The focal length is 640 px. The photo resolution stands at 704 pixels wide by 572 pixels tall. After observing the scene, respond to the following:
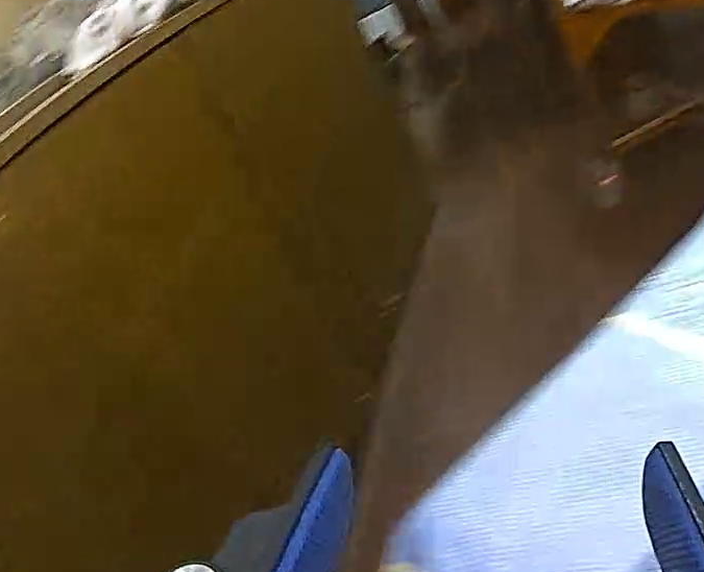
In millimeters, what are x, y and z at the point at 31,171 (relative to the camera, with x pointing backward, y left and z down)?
(-517, 290, -99)

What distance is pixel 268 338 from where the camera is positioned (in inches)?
31.59

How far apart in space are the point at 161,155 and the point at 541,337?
668 millimetres

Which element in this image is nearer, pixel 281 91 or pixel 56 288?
pixel 56 288

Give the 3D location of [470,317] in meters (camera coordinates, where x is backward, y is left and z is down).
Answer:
(-1.151, -0.215, 0.058)

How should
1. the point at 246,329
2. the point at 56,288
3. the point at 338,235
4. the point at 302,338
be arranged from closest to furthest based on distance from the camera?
the point at 56,288 < the point at 246,329 < the point at 302,338 < the point at 338,235

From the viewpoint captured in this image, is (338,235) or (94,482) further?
(338,235)

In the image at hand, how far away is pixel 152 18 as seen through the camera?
0.712 meters

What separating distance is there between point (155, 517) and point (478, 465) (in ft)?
1.378

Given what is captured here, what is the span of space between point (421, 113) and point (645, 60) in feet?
2.476

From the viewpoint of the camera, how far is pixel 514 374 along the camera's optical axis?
39.02 inches

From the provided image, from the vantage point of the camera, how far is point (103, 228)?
588 millimetres

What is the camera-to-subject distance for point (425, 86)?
2310 millimetres

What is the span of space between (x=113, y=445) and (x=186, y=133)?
0.357 meters

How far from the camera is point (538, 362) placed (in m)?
0.984

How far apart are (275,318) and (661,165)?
0.919 m

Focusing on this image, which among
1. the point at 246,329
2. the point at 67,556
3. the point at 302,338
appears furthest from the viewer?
the point at 302,338

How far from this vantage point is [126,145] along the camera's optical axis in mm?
629

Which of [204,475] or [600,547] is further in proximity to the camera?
[204,475]

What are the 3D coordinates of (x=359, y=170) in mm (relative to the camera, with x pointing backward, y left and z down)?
(-1132, -10, -203)

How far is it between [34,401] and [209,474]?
0.229m

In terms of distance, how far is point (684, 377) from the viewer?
0.241 metres

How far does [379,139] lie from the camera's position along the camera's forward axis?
123.0cm
